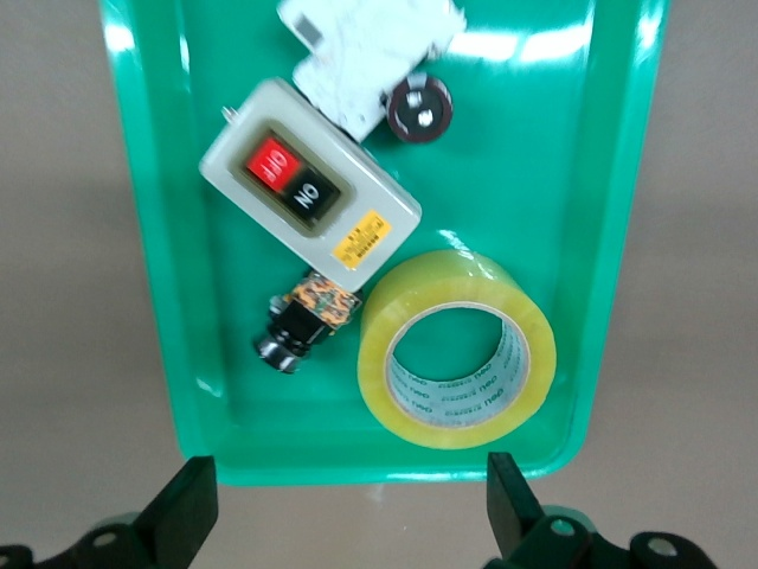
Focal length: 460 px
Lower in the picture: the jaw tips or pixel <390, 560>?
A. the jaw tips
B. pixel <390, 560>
B
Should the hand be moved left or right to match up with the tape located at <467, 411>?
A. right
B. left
A
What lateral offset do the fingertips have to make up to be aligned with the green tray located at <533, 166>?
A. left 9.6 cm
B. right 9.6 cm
B
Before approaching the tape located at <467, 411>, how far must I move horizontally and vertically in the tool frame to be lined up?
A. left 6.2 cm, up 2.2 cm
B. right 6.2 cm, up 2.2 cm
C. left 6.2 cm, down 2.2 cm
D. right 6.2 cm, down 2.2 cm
D
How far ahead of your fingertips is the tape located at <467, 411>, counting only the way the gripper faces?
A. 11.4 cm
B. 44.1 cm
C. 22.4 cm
A
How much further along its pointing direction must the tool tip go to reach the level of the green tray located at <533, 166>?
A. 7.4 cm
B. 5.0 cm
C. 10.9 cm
C
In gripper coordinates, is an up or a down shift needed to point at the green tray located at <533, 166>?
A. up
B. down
A
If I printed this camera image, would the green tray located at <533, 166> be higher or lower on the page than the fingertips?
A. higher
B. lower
A
